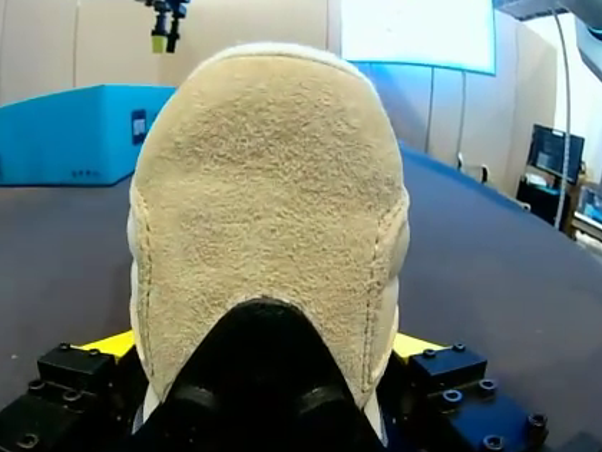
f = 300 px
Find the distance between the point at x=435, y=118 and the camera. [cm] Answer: 200.7 cm
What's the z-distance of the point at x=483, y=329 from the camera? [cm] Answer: 15.9 cm
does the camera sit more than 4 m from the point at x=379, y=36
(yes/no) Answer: no
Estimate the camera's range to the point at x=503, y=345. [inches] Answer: 5.7 in
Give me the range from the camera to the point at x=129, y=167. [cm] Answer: 40.2 cm
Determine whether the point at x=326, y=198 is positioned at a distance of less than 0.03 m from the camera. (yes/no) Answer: no
